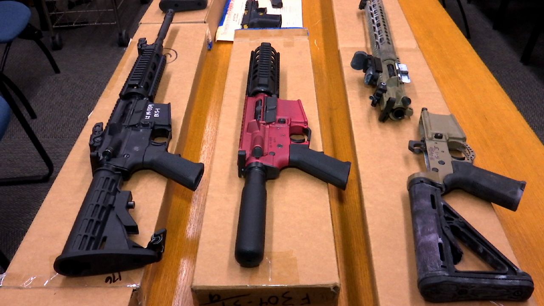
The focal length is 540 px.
What's the range from the camera to the black rifle barrel at 165,27? Measure in metres. Format: JSON Answer: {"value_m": 1.44}
How much extra depth does pixel 328,99 have over pixel 297,173? Measure in metres. Format: JSON Answer: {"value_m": 0.27}
please estimate depth for pixel 178,221
Measure in metres. Format: JSON Answer: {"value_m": 1.09}
Tell which is farther away: pixel 272,21 or the black rifle at 118,162. Format: JSON Answer: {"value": "pixel 272,21"}
